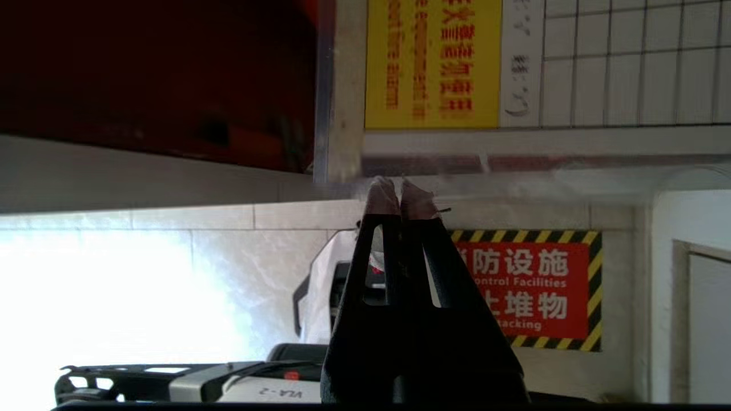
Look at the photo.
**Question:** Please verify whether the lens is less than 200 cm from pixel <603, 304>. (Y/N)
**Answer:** Y

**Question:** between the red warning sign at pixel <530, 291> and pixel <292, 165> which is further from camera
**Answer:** That's the red warning sign at pixel <530, 291>.

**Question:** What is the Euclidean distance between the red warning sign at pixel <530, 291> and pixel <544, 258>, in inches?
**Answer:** My estimate is 4.7 in.

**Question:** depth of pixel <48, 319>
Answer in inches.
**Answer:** Close to 72.5 in.

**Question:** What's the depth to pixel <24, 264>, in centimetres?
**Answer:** I'd say 185.4 cm.

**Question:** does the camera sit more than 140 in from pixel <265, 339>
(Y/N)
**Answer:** N

